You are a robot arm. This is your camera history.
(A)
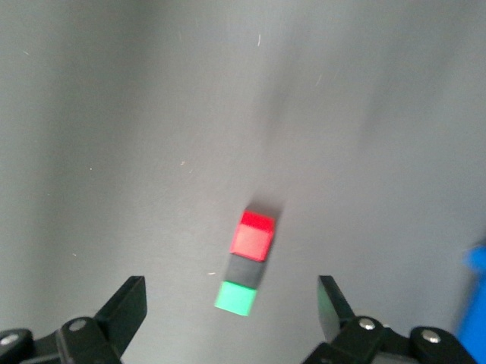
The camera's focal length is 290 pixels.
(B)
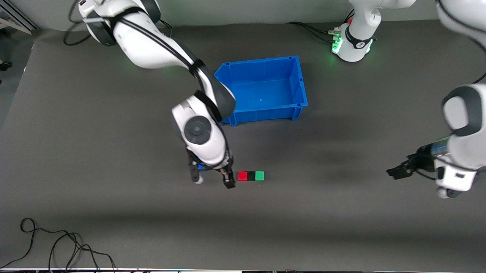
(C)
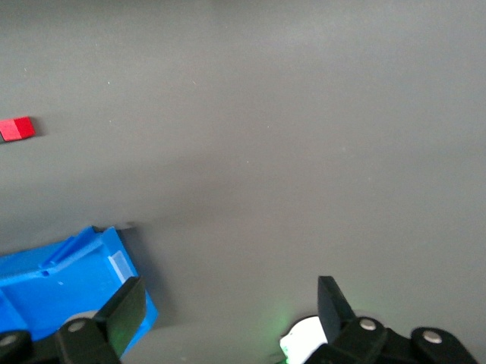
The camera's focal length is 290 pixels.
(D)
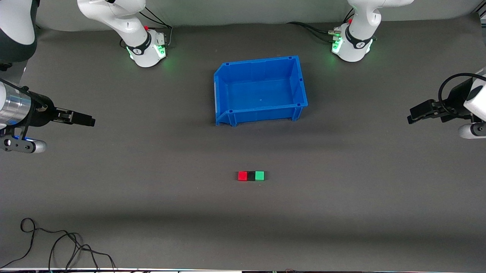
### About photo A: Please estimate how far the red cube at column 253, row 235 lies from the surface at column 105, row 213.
roughly 18 cm

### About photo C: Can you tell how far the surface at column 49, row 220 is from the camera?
Close to 63 cm.

